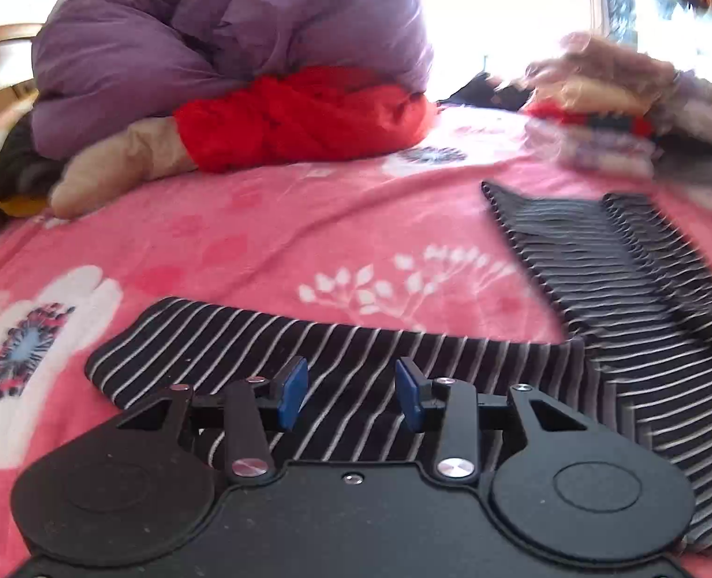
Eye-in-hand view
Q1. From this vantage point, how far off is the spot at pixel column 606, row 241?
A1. 0.26 m

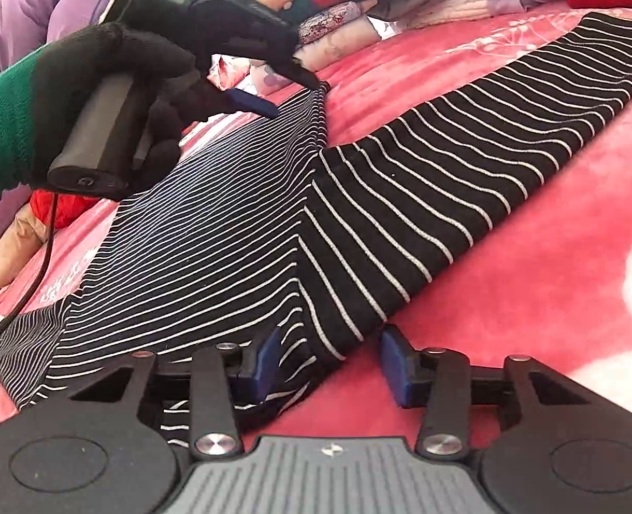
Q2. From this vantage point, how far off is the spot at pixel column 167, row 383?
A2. 0.09 m

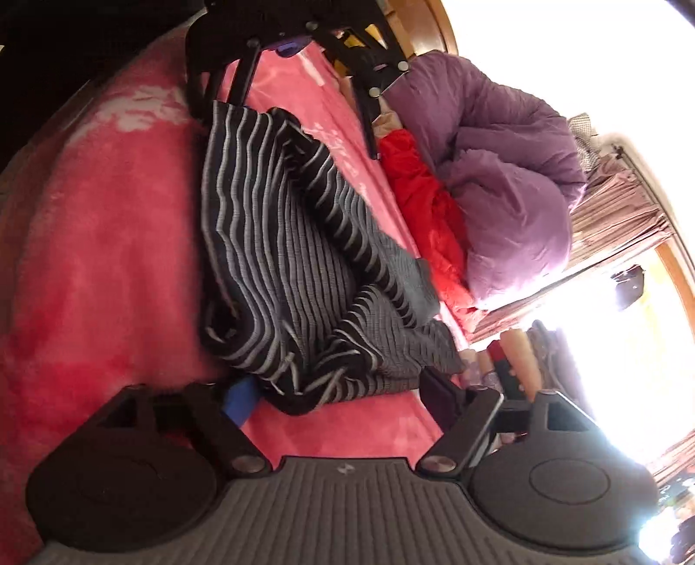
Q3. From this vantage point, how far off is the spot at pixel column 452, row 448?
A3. 0.06 m

